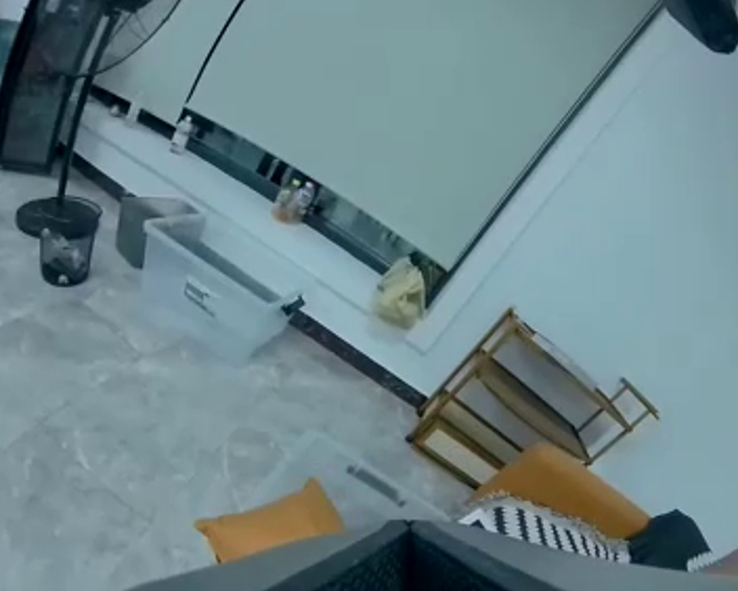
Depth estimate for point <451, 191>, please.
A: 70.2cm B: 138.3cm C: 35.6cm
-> B
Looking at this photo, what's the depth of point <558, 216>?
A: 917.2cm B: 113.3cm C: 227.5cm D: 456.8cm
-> B
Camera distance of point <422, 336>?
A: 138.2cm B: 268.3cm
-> A
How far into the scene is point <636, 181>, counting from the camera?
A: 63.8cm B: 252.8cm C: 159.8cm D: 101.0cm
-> D
